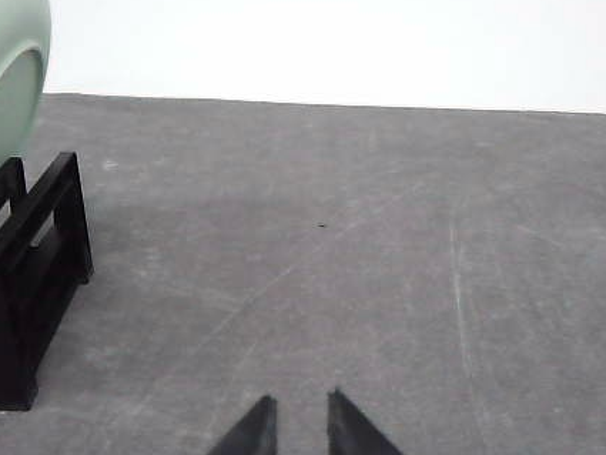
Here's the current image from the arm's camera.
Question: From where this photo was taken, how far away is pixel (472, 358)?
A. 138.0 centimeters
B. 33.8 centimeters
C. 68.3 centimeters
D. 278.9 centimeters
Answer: B.

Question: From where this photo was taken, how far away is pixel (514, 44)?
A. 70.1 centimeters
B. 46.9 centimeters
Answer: A.

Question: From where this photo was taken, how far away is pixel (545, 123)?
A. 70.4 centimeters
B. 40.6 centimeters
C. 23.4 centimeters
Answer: A.

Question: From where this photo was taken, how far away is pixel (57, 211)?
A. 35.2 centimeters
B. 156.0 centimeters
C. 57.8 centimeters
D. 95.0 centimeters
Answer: A.

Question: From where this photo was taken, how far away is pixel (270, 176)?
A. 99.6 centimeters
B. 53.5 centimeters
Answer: B.

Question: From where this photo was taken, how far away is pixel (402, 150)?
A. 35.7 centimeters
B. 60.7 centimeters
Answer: B.

